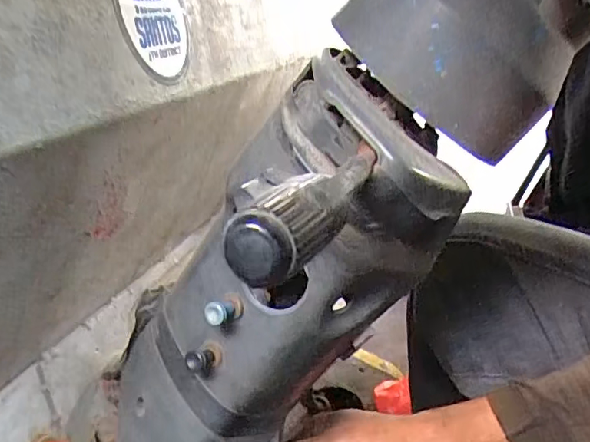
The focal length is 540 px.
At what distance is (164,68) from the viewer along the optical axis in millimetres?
347

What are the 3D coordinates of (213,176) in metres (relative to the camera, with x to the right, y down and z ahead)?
(-0.080, -0.044, 0.530)

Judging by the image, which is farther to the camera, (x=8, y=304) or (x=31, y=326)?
(x=31, y=326)

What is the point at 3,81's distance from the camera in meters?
0.221

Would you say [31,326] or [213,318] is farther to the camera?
[31,326]

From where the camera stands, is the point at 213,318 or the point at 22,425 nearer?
the point at 213,318

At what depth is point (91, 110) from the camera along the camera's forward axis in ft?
0.890

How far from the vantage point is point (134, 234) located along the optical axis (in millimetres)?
398

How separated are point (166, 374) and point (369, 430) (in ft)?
0.538

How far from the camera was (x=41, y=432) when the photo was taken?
0.348m

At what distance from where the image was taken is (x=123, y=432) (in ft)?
1.111

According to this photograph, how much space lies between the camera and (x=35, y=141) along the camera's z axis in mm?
234

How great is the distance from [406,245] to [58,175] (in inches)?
6.77

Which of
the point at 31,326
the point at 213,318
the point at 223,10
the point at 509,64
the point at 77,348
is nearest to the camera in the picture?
the point at 509,64

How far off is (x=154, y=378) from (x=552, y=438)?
0.898 feet

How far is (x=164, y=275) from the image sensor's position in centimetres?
51.0

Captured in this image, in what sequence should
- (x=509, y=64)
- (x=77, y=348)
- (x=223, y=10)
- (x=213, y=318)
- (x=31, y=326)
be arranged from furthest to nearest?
1. (x=223, y=10)
2. (x=77, y=348)
3. (x=31, y=326)
4. (x=213, y=318)
5. (x=509, y=64)

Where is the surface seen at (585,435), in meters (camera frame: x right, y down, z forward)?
(0.198, 0.146, 0.364)

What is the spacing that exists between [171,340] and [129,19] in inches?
7.49

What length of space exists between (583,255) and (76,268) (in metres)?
0.394

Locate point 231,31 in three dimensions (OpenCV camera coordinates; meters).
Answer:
(-0.053, -0.156, 0.455)

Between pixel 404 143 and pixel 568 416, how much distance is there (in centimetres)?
25.3

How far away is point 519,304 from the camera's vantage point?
0.451 meters
